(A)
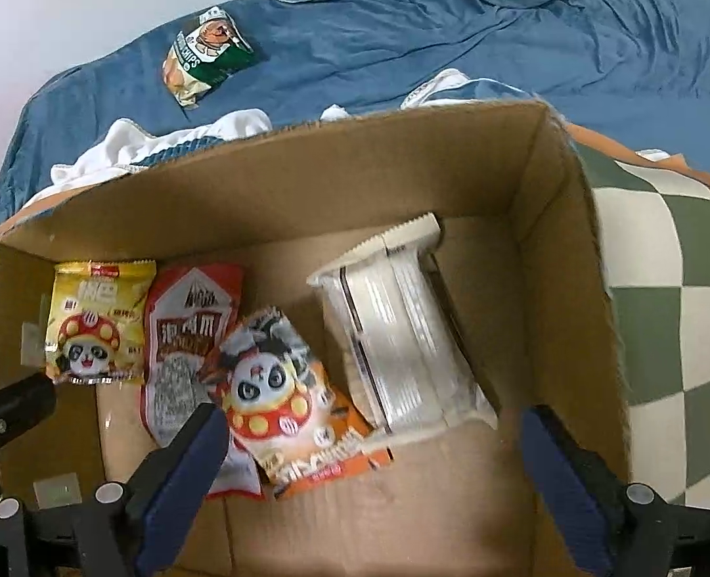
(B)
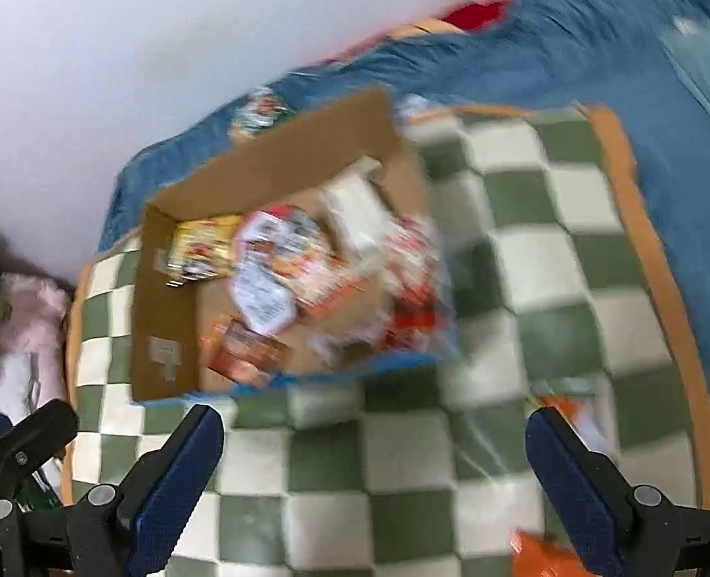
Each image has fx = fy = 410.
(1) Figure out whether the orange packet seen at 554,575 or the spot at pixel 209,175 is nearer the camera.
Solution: The spot at pixel 209,175 and the orange packet seen at 554,575 differ in depth, and the closer of them is the orange packet seen at 554,575.
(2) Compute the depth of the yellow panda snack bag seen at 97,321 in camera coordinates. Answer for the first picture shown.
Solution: Measured from the camera, the yellow panda snack bag seen at 97,321 is 24.2 centimeters away.
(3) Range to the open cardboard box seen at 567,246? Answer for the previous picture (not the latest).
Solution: The picture puts the open cardboard box seen at 567,246 at a depth of 14.1 centimeters.
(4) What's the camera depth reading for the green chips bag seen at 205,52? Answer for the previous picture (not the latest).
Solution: The green chips bag seen at 205,52 is at a depth of 56.9 centimeters.
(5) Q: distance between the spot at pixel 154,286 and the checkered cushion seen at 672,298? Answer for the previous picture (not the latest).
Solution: Measured in 3D, the distance from the spot at pixel 154,286 to the checkered cushion seen at 672,298 is 36.3 centimeters.
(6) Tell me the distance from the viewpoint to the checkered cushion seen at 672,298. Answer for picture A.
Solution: Relative to the camera, the checkered cushion seen at 672,298 sits at a depth of 21.5 centimeters.
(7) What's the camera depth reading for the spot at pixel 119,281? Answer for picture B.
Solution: The camera is separated from the spot at pixel 119,281 by 56.1 centimeters.
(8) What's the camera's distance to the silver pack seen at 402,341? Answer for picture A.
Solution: The range from the camera to the silver pack seen at 402,341 is 19.9 centimeters.
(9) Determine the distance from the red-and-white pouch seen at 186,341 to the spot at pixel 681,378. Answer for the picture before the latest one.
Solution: The red-and-white pouch seen at 186,341 and the spot at pixel 681,378 sit about 33.9 centimeters from each other.
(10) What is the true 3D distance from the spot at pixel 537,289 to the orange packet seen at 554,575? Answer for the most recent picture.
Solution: From the spot at pixel 537,289 to the orange packet seen at 554,575 it is 26.2 centimeters.
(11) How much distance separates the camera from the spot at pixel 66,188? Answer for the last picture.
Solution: The distance from the camera to the spot at pixel 66,188 is 124.6 centimeters.
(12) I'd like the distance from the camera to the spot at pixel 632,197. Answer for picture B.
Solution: Along the camera's viewing axis, the spot at pixel 632,197 is 37.1 centimeters out.
